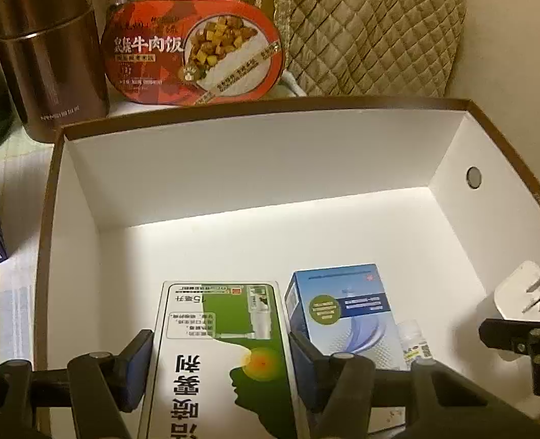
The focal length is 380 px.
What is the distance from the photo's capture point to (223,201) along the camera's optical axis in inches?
12.63

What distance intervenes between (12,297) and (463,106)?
42.6cm

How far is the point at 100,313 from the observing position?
0.250 meters

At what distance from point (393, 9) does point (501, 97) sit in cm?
30.1

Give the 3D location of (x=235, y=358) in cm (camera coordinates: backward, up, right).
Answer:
(-12.7, -4.9, -1.1)

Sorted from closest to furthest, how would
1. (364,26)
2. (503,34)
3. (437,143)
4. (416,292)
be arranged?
1. (416,292)
2. (437,143)
3. (364,26)
4. (503,34)

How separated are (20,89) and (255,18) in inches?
10.31

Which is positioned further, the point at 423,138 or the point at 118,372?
the point at 423,138

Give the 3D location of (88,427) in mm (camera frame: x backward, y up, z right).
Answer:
(-60, -40, -34)

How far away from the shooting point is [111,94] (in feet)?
1.413

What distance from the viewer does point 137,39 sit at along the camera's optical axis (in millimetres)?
376

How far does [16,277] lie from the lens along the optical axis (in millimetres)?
268

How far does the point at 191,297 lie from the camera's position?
139 mm

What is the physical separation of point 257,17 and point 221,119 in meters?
0.193

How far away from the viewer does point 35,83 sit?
0.320m

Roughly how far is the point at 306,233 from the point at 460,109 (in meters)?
0.184

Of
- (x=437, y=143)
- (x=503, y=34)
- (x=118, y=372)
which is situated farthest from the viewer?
(x=503, y=34)

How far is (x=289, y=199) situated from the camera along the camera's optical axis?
0.343 m

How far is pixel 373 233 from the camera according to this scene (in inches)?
13.52

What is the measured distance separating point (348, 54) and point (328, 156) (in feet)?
0.993

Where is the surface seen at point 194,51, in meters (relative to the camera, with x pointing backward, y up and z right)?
(-0.390, 0.188, -0.079)

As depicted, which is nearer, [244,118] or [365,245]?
[244,118]

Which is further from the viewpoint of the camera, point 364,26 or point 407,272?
point 364,26
